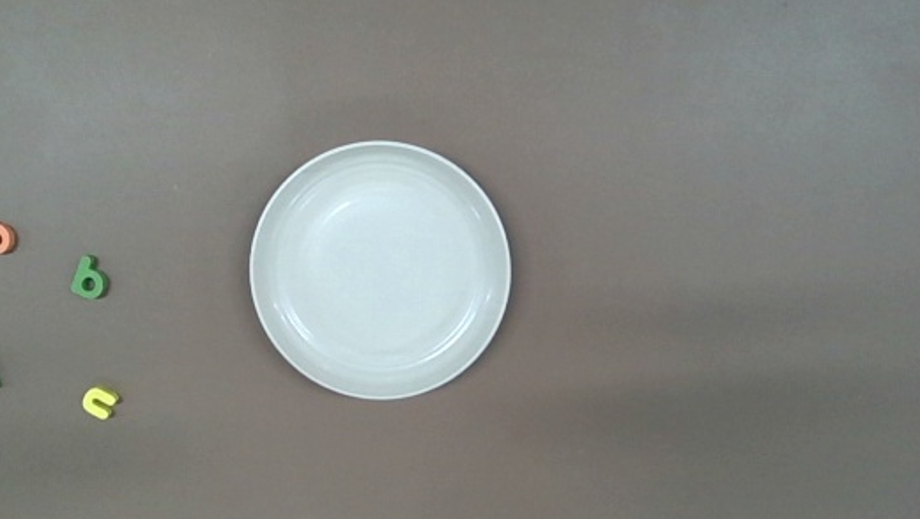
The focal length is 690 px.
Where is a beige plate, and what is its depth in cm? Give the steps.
Position in the image: (381, 271)
Edge pixels: (250, 270), (512, 270)
Span in pixels = 512 - 250 = 262 px
True span ≈ 20.0 cm
Depth = focal length × true span / span in pixels = 690 × 20.0 / 262 = 52.7 cm
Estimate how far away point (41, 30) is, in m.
0.520
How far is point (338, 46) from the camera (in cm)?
51.7
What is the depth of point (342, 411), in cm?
56.6
